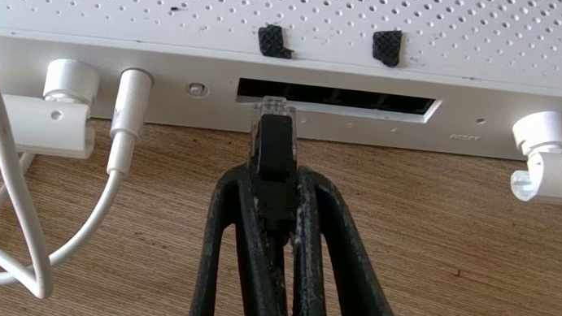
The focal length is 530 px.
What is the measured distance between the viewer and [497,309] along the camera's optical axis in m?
0.14

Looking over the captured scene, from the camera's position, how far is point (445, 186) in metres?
0.16

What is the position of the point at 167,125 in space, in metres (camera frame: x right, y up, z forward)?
(-0.034, 0.009, 0.154)

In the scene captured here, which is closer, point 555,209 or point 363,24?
point 363,24

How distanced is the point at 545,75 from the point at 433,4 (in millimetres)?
32

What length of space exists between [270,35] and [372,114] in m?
0.04

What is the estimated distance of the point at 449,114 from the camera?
0.14 meters

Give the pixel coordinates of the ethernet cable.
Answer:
(274, 150)

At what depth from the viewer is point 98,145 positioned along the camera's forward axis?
147 mm

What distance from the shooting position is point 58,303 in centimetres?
12.5

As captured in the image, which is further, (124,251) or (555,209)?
(555,209)

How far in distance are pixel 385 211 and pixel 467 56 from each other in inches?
1.81

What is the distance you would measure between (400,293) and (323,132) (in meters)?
0.05

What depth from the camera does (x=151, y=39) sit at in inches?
4.92

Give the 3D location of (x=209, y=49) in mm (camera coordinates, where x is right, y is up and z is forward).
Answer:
(-17, 25, 126)

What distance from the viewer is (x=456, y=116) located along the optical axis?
5.74 inches

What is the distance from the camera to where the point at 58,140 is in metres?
0.12
